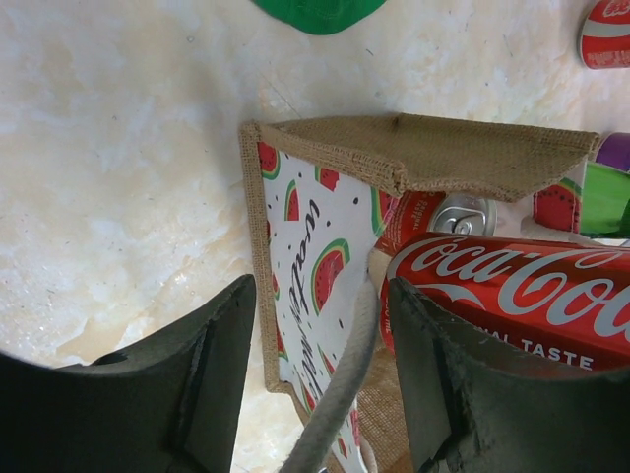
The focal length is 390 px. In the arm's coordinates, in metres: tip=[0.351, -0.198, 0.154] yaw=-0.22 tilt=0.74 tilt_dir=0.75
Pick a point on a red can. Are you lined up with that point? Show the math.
Red can: pixel (549, 298)
Spot straight below the gripper: (232, 215)
Gap right in the picture: about 0.053 m
Gap up in the picture: about 0.007 m, ignoring height (the point only appears below the landing spot because of the viewpoint)
Picture right, in the arm's axes = (cos(yaw), sin(yaw)) = (cos(-0.22), sin(-0.22)) = (0.976, -0.218)
Picture up, in the arm's axes = (-sin(yaw), cos(yaw)) = (0.218, 0.976)
Move = gap right * picture right + gap up * picture up = 0.053 * (0.976, -0.218) + 0.007 * (0.218, 0.976) = (0.053, -0.005) m
Target = tip + move = (0.351, -0.198) + (0.053, -0.005) = (0.404, -0.203) m
Length of the move = sqrt(0.053^2 + (-0.005)^2) = 0.053 m
Lined up (within 0.02 m)? 0.053 >= 0.02, so no
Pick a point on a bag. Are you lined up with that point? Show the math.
Bag: pixel (327, 179)
Spot straight below the gripper: (232, 215)
Gap right in the picture: about 0.021 m
Gap up in the picture: about 0.035 m
Picture right, in the arm's axes = (cos(yaw), sin(yaw)) = (cos(-0.22), sin(-0.22)) = (0.976, -0.218)
Picture up, in the arm's axes = (-sin(yaw), cos(yaw)) = (0.218, 0.976)
Move = gap right * picture right + gap up * picture up = 0.021 * (0.976, -0.218) + 0.035 * (0.218, 0.976) = (0.028, 0.030) m
Target = tip + move = (0.351, -0.198) + (0.028, 0.030) = (0.379, -0.168) m
Length of the move = sqrt(0.028^2 + 0.030^2) = 0.041 m
Lined up (within 0.02 m)? 0.041 >= 0.02, so no
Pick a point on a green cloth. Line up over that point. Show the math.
Green cloth: pixel (313, 17)
Spot straight below the gripper: (232, 215)
Gap right in the picture: about 0.058 m
Gap up in the picture: about 0.129 m
Picture right, in the arm's axes = (cos(yaw), sin(yaw)) = (cos(-0.22), sin(-0.22)) = (0.976, -0.218)
Picture up, in the arm's axes = (-sin(yaw), cos(yaw)) = (0.218, 0.976)
Move = gap right * picture right + gap up * picture up = 0.058 * (0.976, -0.218) + 0.129 * (0.218, 0.976) = (0.085, 0.113) m
Target = tip + move = (0.351, -0.198) + (0.085, 0.113) = (0.436, -0.085) m
Length of the move = sqrt(0.085^2 + 0.113^2) = 0.141 m
Lined up before moving (within 0.02 m)? 0.141 >= 0.02, so no
